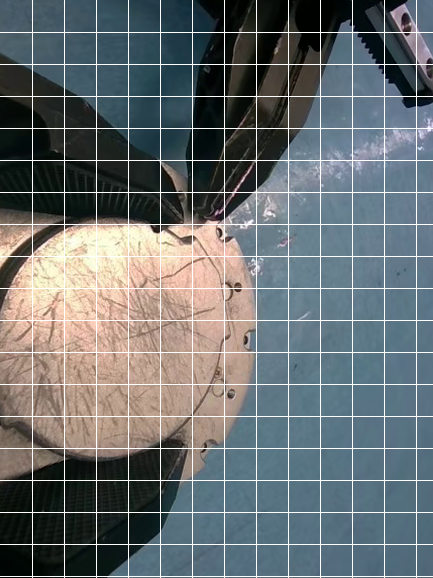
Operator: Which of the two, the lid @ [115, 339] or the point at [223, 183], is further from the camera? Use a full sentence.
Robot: Between the point at [223, 183] and the lid @ [115, 339], the one that lies farther from the camera is the point at [223, 183].
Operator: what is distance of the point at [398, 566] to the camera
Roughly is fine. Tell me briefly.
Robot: The point at [398, 566] sits 24 cm from the camera.
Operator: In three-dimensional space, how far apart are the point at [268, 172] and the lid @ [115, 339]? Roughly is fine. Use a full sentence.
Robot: In the real scene, the point at [268, 172] and the lid @ [115, 339] are separated by 6 cm, point to point.
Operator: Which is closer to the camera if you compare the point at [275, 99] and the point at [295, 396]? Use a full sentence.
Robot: Of the point at [275, 99] and the point at [295, 396], the camera is closer to the point at [275, 99].
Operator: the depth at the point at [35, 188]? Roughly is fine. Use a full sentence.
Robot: Measured from the camera, the point at [35, 188] is 7 cm away.
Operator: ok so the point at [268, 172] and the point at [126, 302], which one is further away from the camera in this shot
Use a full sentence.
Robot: Of the point at [268, 172] and the point at [126, 302], the more distant from the viewpoint is the point at [268, 172].
